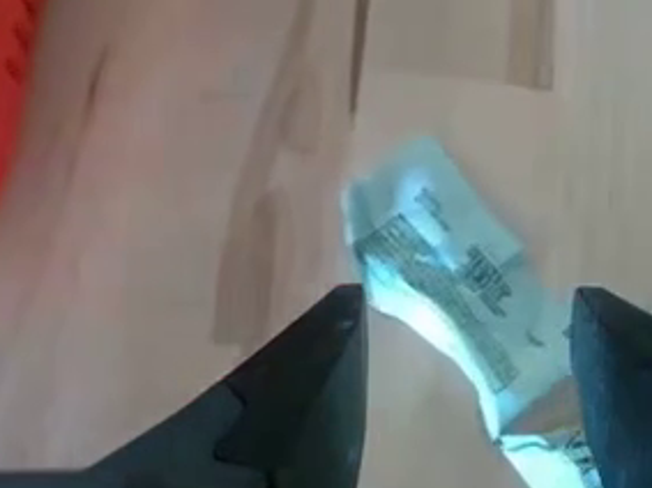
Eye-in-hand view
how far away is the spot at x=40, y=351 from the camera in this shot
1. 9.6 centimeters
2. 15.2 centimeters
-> 2. 15.2 centimeters
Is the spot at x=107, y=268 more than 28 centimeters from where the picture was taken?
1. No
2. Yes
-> 1. No
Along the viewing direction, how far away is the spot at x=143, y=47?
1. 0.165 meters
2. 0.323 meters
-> 1. 0.165 meters
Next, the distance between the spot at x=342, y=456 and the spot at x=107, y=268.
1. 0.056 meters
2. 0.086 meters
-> 2. 0.086 meters
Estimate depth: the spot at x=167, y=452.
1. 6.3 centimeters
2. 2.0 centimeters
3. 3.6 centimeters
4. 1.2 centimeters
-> 1. 6.3 centimeters
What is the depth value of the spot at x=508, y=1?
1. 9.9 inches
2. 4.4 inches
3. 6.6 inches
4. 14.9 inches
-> 3. 6.6 inches
